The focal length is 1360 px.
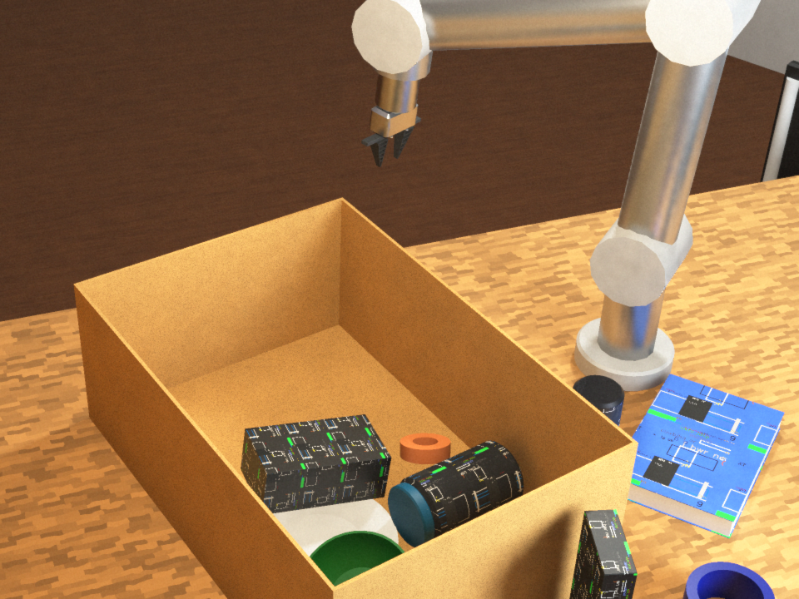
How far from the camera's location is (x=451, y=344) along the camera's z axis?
1.768 meters

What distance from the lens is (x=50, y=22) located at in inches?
184.17

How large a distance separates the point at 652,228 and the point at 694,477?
1.079 feet

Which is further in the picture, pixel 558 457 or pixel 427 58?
pixel 427 58

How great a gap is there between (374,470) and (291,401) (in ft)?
0.783

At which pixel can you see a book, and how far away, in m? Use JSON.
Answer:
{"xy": [701, 453], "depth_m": 1.783}

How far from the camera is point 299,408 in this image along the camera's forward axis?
6.106 feet

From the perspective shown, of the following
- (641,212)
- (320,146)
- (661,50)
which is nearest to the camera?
(661,50)

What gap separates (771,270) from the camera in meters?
2.191

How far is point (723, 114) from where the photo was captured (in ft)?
14.251

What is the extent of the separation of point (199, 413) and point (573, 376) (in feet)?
1.742

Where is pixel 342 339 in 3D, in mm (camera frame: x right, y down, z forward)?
(-83, 58, 1992)

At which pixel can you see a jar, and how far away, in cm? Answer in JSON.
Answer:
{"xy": [454, 492], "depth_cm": 162.4}

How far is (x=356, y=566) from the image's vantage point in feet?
5.204

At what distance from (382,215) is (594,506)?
2.311 meters

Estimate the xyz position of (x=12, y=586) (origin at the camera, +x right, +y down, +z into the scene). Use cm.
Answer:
(-45.0, 33.4, 158.7)

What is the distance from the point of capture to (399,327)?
6.127 ft

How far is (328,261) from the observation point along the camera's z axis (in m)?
1.939
